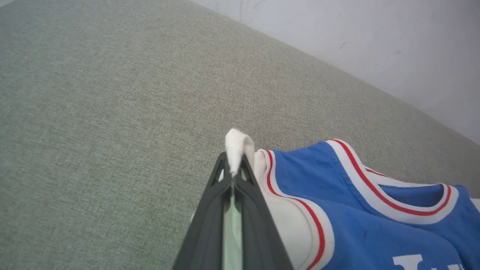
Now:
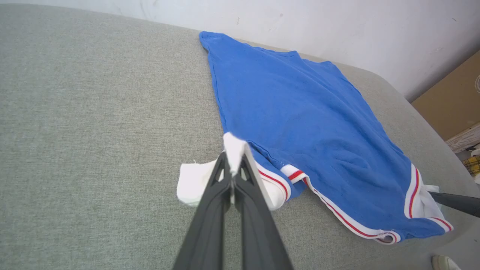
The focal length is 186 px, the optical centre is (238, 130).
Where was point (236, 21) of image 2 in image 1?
[339, 46]
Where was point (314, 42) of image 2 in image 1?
[425, 93]
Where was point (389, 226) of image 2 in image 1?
out of view
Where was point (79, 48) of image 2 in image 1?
[166, 46]
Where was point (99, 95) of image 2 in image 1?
[172, 121]
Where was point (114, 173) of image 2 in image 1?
[158, 253]
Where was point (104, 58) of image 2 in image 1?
[190, 68]
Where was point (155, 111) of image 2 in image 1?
hidden
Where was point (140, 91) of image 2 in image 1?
[221, 127]
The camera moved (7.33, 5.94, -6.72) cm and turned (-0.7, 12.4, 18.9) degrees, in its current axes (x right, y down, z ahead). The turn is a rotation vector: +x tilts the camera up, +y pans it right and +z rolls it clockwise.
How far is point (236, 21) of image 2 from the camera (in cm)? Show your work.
Same point in image 1: (339, 46)
Lens distortion: small
Corrected for the turn = (339, 46) rotated by (0.7, -12.4, -18.9) degrees = (263, 29)
Shift in x = 263 − 236 = 27 px
Pixels from centre = 263 − 238 = 25 px
Depth = (focal length × move right − pixels from centre × move ahead) / shift = (186 × 7.33 − 25 × (-6.72)) / 27 = (1363.38 − (-168)) / 27 = 1531.38 / 27 = 56.7 cm
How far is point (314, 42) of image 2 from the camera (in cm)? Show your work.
Same point in image 1: (425, 93)
Lens distortion: too large to triangulate
Depth by eye ≈ 65.1 cm
